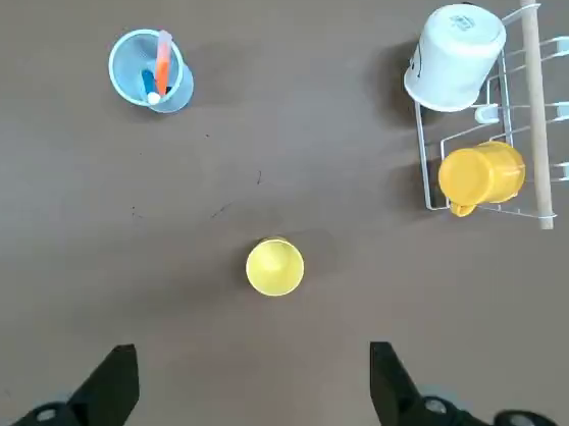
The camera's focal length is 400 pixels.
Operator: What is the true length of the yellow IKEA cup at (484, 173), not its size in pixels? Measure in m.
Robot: 0.096 metres.
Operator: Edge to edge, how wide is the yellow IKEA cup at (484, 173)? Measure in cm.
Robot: 6.7 centimetres.
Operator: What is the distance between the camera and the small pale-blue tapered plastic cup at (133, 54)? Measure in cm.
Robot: 49.8 centimetres.
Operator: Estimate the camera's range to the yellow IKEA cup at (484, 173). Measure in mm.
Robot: 427 millimetres.
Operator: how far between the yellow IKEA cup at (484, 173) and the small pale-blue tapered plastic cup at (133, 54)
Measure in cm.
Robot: 44.4 centimetres.
